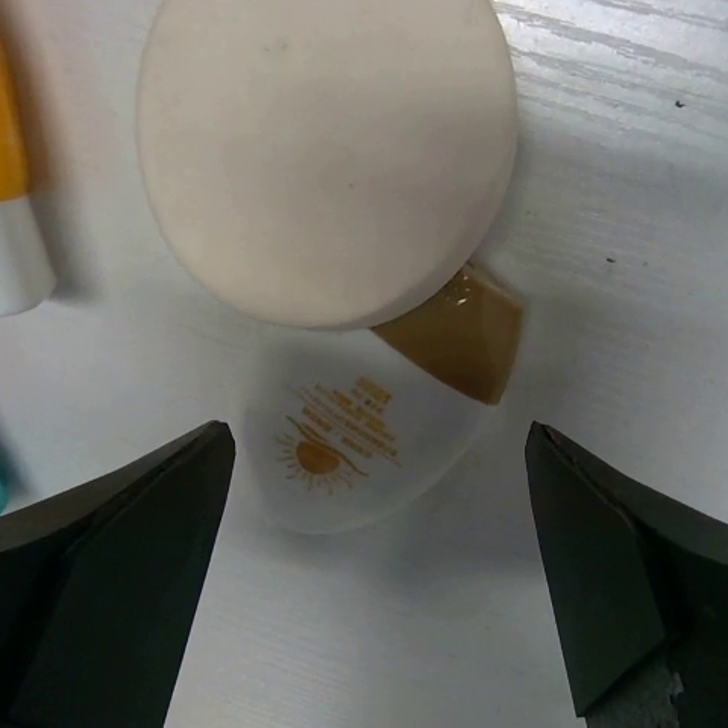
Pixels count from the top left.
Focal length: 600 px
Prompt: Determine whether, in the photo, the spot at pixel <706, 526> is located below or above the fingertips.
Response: below

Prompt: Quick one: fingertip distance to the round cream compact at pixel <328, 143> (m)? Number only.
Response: 0.070

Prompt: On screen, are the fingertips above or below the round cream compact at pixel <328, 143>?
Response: below

